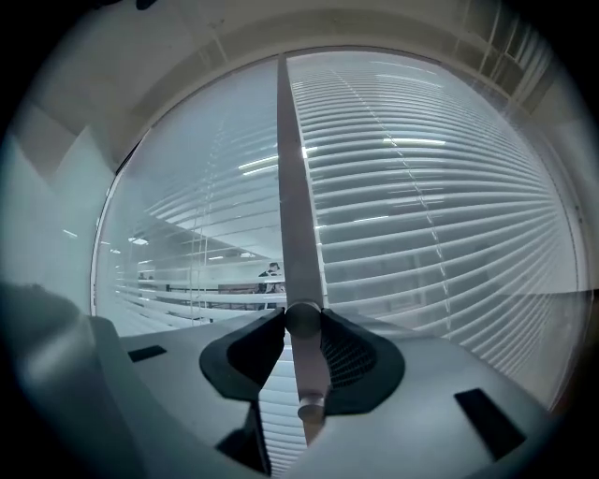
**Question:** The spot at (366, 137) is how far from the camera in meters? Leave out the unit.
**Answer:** 0.177

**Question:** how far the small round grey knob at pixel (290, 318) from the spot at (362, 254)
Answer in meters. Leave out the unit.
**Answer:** 0.095

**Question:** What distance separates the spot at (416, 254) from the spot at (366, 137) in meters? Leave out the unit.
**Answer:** 0.178

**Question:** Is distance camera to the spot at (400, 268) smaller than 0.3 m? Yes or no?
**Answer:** yes

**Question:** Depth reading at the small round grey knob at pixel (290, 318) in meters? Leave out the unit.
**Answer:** 0.107

